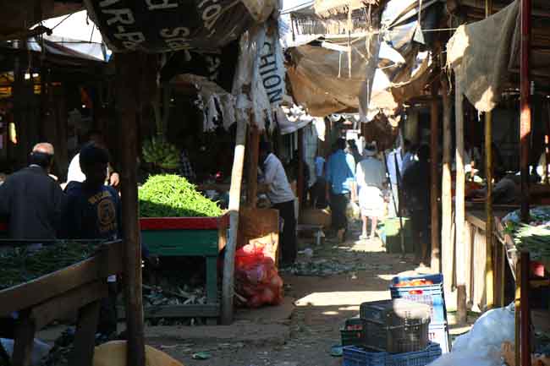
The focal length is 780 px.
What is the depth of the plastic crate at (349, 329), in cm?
709.8
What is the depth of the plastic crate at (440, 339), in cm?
711.3
